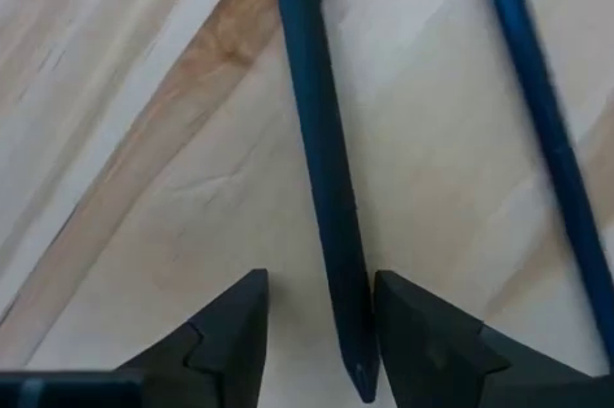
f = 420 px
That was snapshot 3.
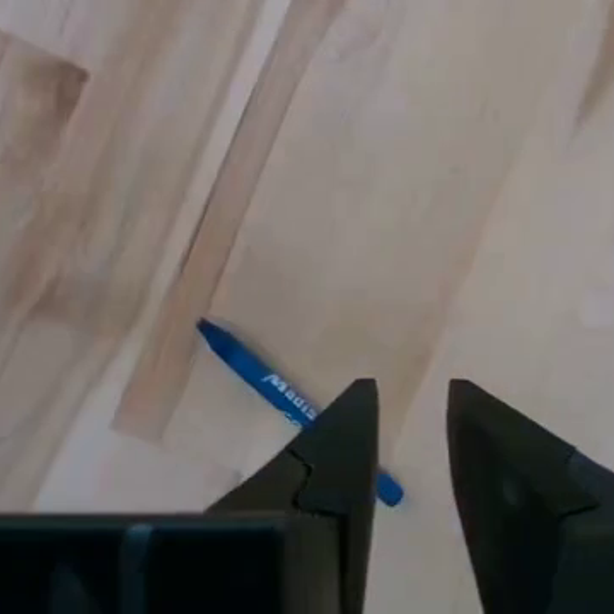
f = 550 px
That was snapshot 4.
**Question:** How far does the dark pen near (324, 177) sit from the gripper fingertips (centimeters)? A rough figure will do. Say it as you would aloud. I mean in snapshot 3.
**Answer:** Three centimetres.

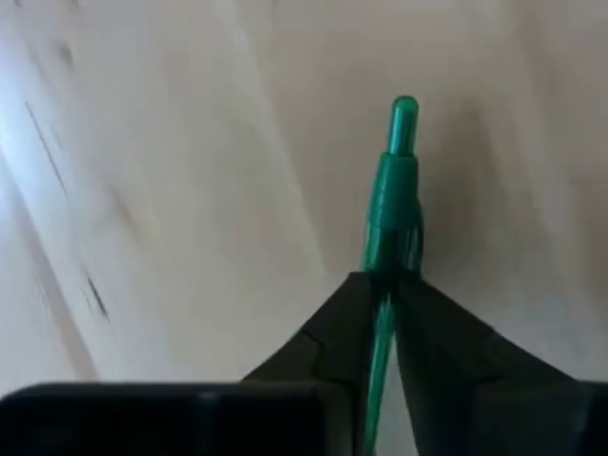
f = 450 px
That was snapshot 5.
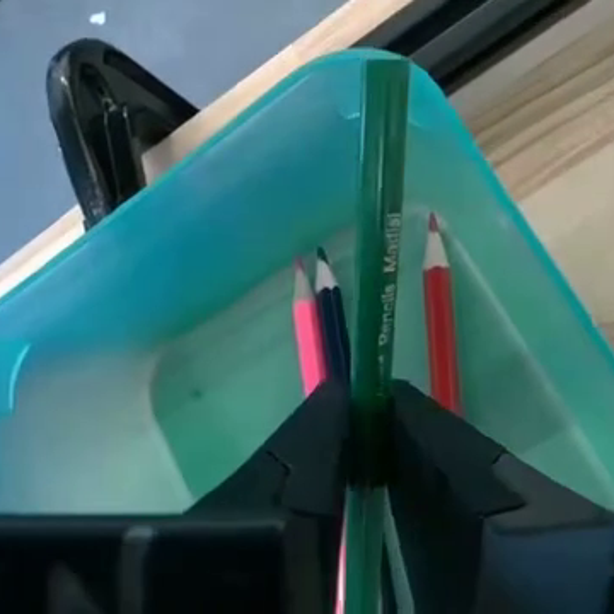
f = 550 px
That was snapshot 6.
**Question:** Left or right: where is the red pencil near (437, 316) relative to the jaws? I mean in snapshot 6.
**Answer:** Right.

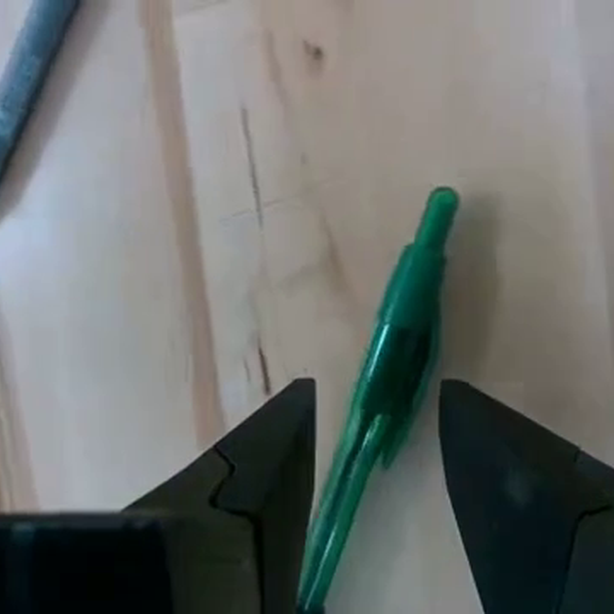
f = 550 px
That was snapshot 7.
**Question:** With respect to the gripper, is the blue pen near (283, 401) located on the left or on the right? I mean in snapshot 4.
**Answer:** Left.

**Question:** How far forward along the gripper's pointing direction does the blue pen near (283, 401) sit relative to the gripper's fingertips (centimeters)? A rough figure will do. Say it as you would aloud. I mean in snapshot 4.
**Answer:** Six centimetres.

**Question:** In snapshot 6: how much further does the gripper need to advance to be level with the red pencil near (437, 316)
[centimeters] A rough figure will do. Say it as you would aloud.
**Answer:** Five centimetres.

